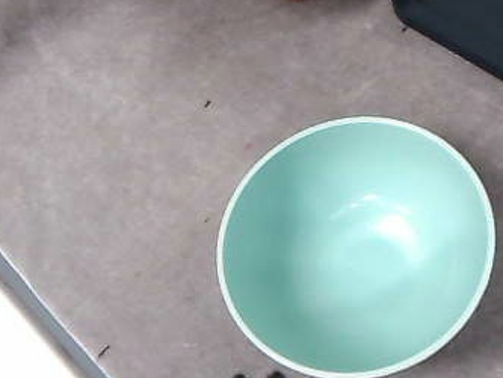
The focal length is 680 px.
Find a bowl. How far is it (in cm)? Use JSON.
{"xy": [355, 245], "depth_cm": 35.0}
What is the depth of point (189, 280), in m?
0.37
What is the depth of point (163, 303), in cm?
37.3
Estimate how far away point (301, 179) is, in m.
0.34
